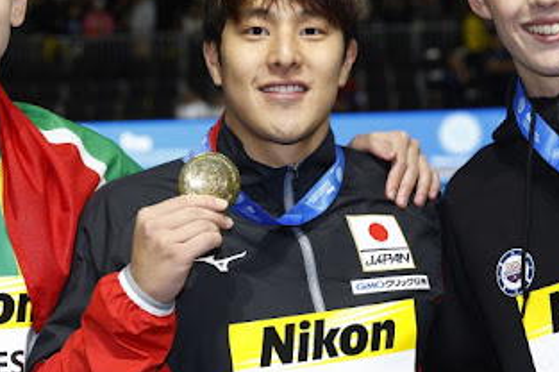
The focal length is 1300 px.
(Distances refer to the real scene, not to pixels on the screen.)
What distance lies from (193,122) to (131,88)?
10.7 feet

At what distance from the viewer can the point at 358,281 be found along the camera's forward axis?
2.24 metres

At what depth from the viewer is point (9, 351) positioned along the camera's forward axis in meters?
2.26

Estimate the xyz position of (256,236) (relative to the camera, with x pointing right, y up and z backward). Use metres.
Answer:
(-0.04, -0.09, -2.29)

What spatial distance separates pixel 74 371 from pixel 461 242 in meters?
0.77

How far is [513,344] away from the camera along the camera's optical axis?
2.28m

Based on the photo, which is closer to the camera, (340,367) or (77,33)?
(340,367)

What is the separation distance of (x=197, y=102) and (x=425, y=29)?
273 centimetres

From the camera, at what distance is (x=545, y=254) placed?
2284mm

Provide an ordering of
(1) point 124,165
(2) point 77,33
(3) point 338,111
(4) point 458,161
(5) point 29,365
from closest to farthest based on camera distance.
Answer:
1. (5) point 29,365
2. (1) point 124,165
3. (4) point 458,161
4. (3) point 338,111
5. (2) point 77,33

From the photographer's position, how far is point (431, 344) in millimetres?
2443

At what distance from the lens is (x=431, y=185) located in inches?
98.2

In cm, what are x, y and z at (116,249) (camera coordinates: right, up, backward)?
(-28, -11, -223)

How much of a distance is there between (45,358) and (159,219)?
347 mm

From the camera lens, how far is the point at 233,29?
2325mm

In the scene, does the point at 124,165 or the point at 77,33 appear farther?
the point at 77,33

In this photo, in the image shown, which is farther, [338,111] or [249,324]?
[338,111]

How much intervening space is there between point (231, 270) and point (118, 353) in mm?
312

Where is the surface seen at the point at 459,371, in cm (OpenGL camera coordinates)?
(34, -35, -246)

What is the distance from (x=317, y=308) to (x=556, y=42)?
0.64 metres

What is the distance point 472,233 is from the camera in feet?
7.82

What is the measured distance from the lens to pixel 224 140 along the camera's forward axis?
7.79ft

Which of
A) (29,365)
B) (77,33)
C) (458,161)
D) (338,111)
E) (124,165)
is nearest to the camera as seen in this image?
(29,365)
